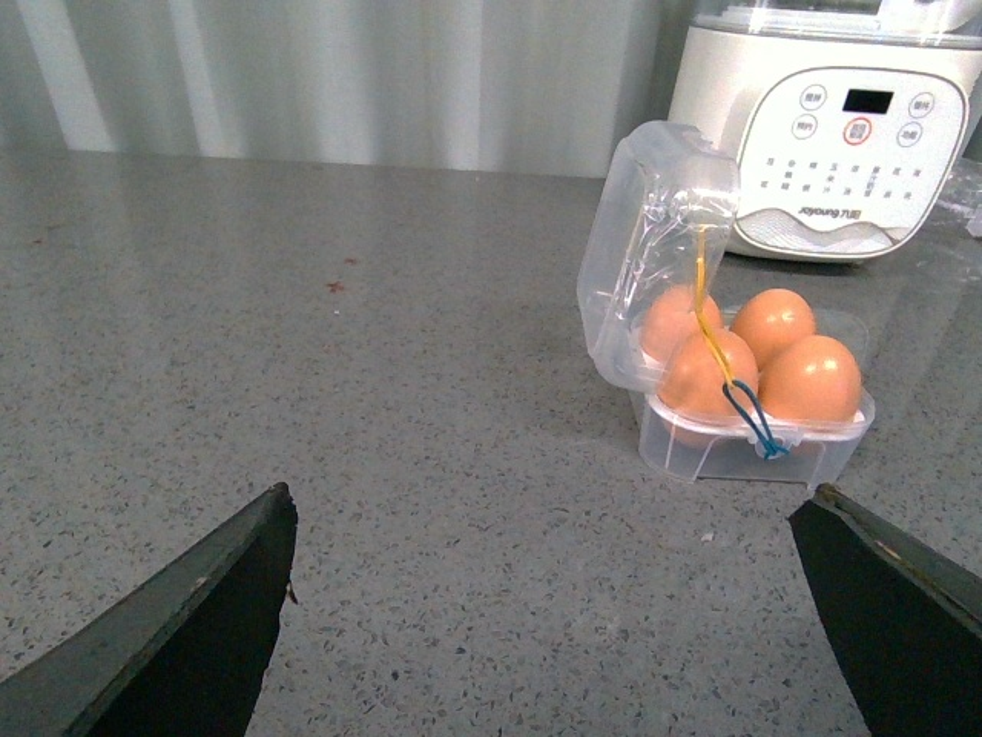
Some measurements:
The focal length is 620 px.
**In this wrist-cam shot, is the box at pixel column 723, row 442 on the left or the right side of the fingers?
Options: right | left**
right

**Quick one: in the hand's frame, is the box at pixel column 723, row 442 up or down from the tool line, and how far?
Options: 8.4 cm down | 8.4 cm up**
8.4 cm down

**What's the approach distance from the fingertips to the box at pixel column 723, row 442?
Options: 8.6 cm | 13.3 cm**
13.3 cm

